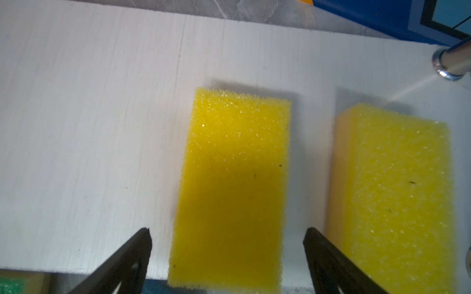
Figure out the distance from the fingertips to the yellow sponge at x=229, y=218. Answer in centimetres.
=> 0.9
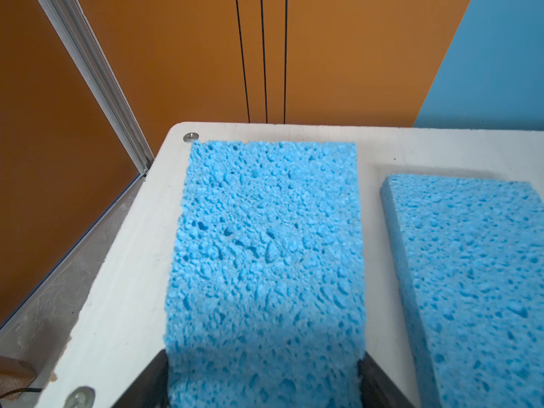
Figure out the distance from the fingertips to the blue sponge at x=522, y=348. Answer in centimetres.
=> 9.6
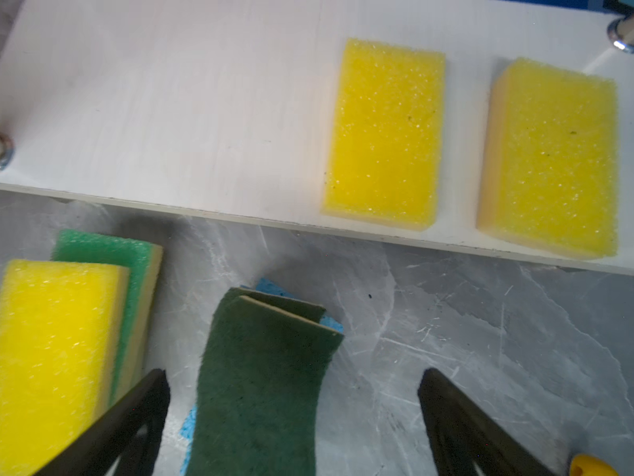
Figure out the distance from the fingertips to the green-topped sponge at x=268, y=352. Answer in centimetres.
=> 5.5
